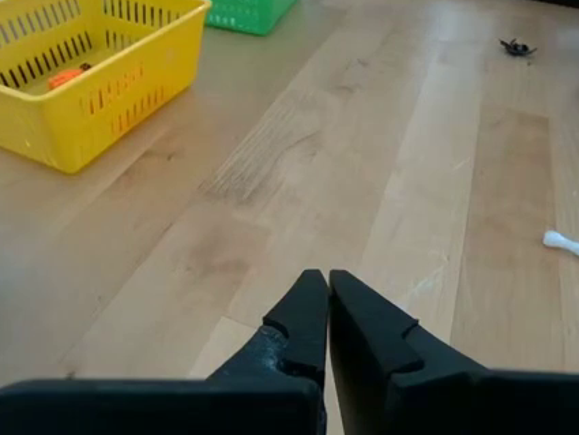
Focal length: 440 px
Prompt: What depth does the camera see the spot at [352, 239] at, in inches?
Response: 8.9 inches.

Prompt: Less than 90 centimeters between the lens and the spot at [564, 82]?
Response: Yes.

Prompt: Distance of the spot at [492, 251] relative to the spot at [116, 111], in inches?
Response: 8.6 inches.

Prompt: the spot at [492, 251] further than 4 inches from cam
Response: Yes.

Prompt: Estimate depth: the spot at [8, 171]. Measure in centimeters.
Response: 23.9 centimeters.

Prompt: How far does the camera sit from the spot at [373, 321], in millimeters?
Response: 75 millimeters.

